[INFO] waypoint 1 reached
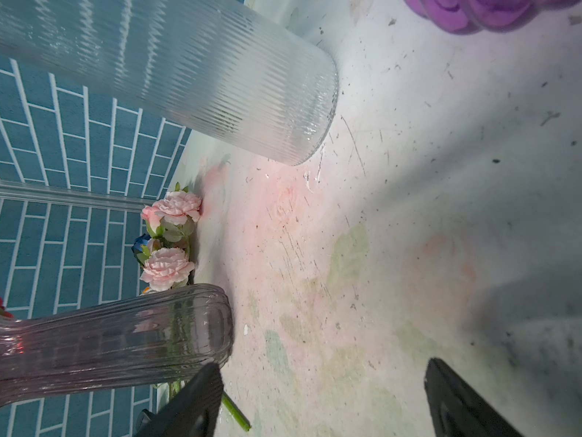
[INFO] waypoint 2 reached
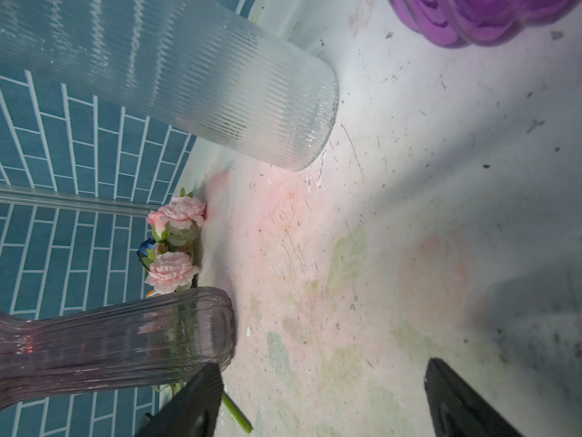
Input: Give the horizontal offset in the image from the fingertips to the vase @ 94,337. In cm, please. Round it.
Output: Left 22 cm.
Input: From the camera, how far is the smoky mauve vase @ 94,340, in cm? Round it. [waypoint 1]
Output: 24 cm.
